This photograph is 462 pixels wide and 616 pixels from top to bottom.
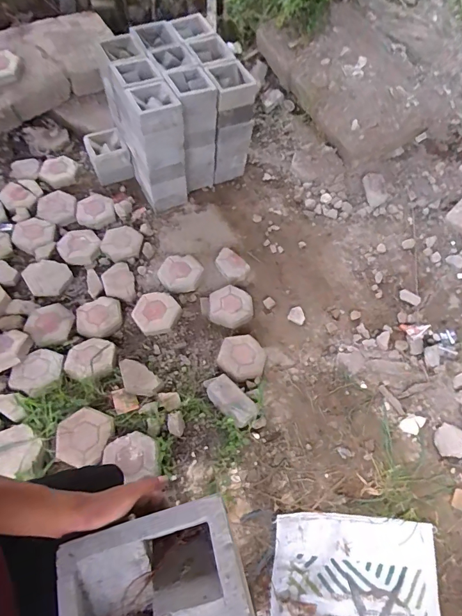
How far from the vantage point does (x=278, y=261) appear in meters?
2.026

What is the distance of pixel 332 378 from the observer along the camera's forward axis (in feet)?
5.589

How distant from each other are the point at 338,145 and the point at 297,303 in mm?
1076

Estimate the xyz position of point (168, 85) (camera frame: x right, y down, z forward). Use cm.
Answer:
(-27.9, -99.3, 173.0)

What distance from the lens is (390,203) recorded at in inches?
88.20

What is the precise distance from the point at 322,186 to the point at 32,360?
5.929 ft

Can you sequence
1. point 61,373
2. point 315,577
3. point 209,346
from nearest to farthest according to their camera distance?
1. point 315,577
2. point 61,373
3. point 209,346

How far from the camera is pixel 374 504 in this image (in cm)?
137.2

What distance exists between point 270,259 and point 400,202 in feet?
2.894

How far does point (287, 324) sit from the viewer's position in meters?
1.851

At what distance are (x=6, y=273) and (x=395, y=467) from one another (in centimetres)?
184.8

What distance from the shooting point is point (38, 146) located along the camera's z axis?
7.169 feet

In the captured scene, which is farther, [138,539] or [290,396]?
[290,396]

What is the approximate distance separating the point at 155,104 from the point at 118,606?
5.776ft

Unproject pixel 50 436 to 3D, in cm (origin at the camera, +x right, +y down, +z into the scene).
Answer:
(-64.6, 46.0, 138.9)

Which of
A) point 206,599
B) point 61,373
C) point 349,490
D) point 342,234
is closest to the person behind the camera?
point 206,599

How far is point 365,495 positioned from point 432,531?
0.225 m

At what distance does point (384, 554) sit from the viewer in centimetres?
128.3

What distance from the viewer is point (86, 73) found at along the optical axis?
201.5 cm

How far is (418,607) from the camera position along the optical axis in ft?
4.024

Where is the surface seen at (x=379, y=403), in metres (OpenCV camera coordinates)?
(0.622, 0.397, 1.619)

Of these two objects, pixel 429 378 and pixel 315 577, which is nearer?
pixel 315 577
